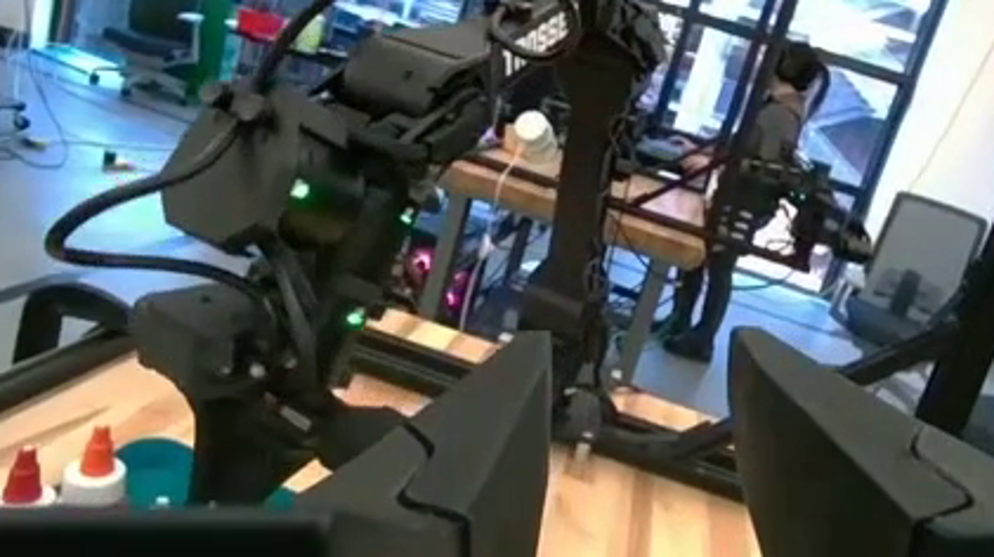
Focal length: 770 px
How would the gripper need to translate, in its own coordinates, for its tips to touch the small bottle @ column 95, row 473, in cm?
left: 25.0 / down: 18.5 / forward: 21.6
